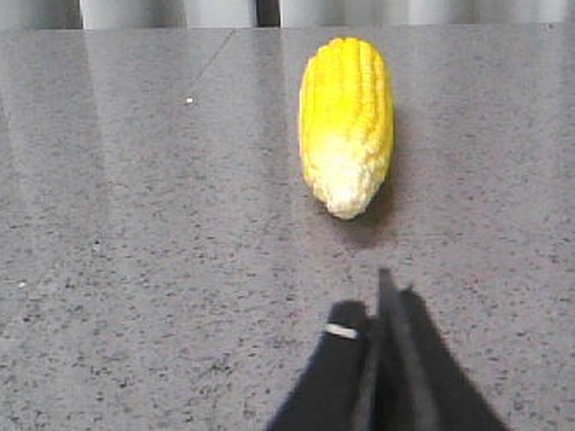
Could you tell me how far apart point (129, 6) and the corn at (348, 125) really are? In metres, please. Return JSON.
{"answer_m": 0.443}
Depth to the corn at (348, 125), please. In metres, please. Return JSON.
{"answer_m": 0.385}
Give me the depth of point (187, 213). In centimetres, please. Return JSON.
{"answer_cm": 40.7}
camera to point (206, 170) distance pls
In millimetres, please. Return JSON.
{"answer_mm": 452}
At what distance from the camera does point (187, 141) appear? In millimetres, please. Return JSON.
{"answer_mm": 493}
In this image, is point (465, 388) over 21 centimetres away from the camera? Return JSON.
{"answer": false}
